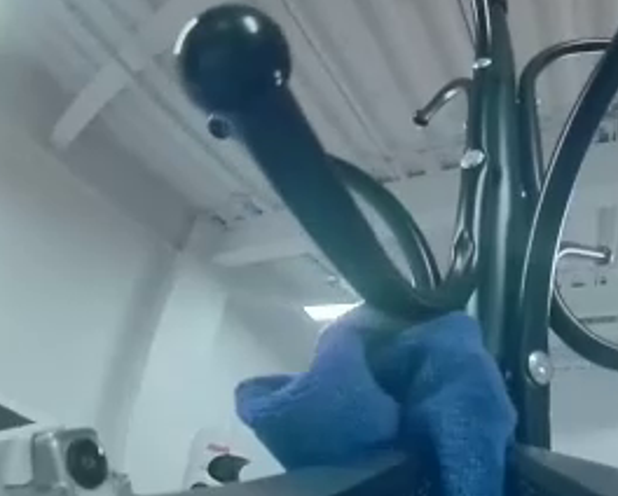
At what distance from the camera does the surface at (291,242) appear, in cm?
I'd estimate 282.0 cm.
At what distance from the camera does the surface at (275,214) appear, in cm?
I'd estimate 312.3 cm.
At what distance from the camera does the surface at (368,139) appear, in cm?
I'd estimate 220.1 cm.
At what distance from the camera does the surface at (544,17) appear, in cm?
I'd estimate 117.0 cm.
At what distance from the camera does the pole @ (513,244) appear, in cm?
I'd estimate 12.3 cm.
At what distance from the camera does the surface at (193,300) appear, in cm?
I'd estimate 336.5 cm.
